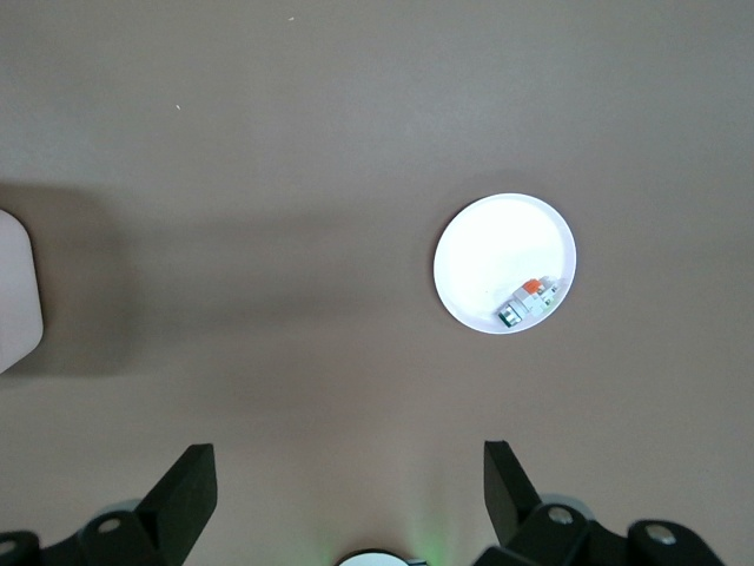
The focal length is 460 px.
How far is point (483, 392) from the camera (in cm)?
64.9
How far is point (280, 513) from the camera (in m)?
0.69
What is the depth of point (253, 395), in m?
0.64
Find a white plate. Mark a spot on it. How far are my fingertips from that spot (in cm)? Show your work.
Where the fingertips would meet: pixel (349, 451), depth ~ 16.4 cm
White plate: pixel (507, 241), depth ~ 59.0 cm
Ahead = object depth - fingertip depth = 59.0 - 16.4 = 42.6 cm
Right of the fingertips ~ 17.6 cm
Down from the fingertips ~ -11.6 cm
Distance = sqrt(ahead**2 + right**2 + down**2) = sqrt(42.6**2 + 17.6**2 + (-11.6)**2) = 47.5 cm
